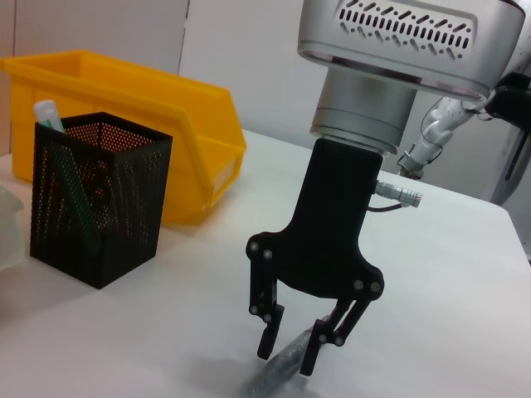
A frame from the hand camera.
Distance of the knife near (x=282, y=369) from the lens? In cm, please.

Looking through the camera, the knife near (x=282, y=369) is about 33.4 cm away.

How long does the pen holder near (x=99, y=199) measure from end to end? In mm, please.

At full length, the pen holder near (x=99, y=199) measures close to 145 mm.

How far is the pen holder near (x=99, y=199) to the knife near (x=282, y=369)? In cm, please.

The knife near (x=282, y=369) lies at a distance from the pen holder near (x=99, y=199) of about 17.2 cm.

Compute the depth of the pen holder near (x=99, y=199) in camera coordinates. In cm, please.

The camera is separated from the pen holder near (x=99, y=199) by 35.9 cm.

